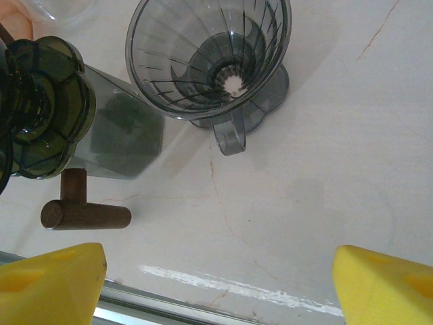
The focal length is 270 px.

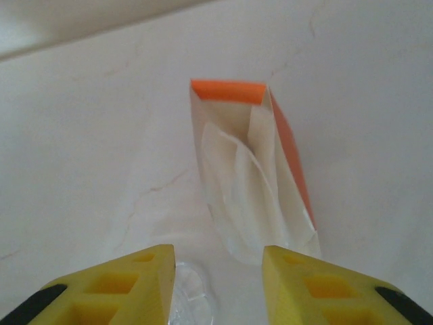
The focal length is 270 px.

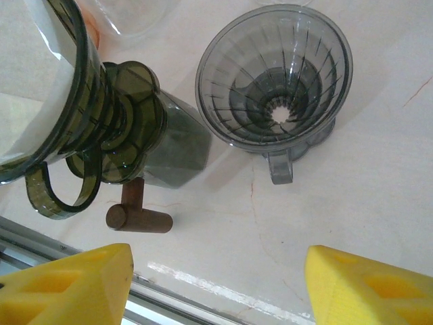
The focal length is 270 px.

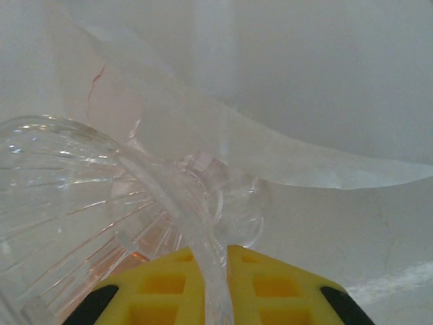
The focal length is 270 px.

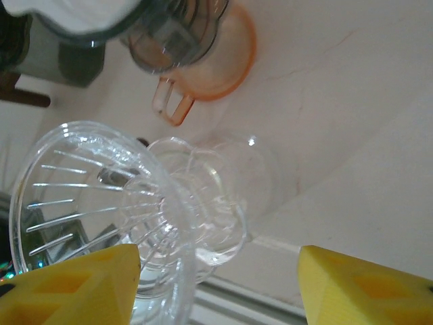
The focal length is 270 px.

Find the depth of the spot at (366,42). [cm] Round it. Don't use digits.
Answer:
twenty-three centimetres
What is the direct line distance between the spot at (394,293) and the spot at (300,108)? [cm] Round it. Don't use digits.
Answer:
twenty-one centimetres
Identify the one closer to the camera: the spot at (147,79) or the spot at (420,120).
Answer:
the spot at (420,120)
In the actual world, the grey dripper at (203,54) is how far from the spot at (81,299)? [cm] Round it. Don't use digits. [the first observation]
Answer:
nineteen centimetres
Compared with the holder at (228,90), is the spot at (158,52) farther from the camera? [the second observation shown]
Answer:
yes
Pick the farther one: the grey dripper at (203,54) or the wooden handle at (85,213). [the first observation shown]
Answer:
the grey dripper
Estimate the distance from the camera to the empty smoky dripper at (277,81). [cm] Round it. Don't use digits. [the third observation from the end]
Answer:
twenty-three centimetres
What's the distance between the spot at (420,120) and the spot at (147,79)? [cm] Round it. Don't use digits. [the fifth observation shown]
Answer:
twenty-eight centimetres
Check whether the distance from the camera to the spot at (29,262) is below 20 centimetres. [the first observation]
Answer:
yes
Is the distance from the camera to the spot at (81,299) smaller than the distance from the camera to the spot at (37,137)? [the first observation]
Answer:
yes
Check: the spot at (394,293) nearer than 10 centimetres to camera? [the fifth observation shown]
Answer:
yes
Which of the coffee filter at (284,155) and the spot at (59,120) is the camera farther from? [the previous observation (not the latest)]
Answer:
the spot at (59,120)
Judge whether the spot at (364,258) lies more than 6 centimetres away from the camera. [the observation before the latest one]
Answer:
yes
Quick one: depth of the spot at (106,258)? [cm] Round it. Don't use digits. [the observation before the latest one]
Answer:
eighteen centimetres
